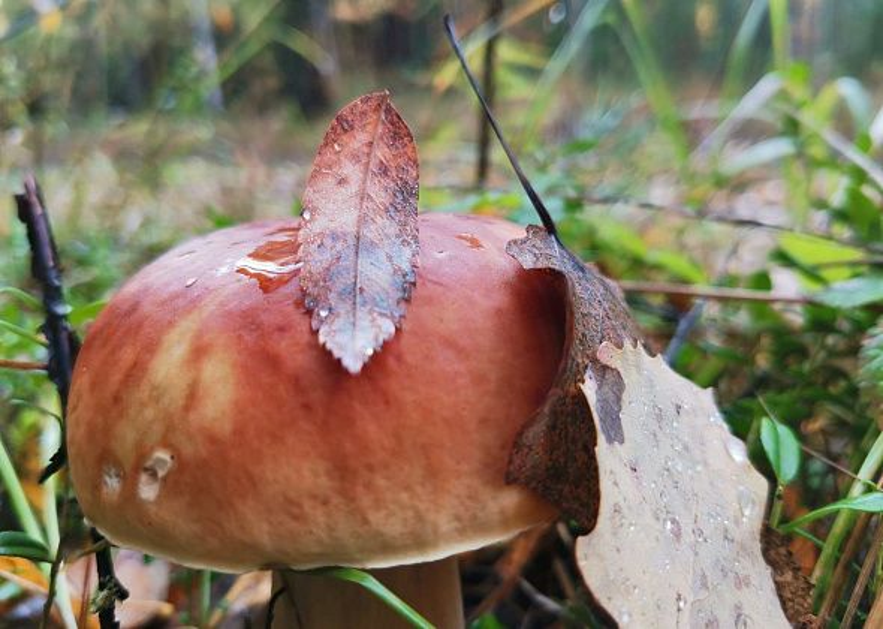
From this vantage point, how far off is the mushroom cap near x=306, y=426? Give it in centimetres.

18.8 cm.

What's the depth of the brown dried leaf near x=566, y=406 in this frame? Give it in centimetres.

19.5 cm.

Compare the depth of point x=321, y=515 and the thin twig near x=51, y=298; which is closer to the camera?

Point x=321, y=515.

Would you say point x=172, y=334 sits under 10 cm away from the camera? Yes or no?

No.

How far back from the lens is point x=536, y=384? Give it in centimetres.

19.7 cm.

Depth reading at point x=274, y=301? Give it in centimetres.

19.9 cm.

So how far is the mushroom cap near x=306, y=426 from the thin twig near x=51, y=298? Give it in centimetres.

7.7 cm.

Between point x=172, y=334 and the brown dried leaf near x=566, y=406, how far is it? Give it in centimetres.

6.5 cm.

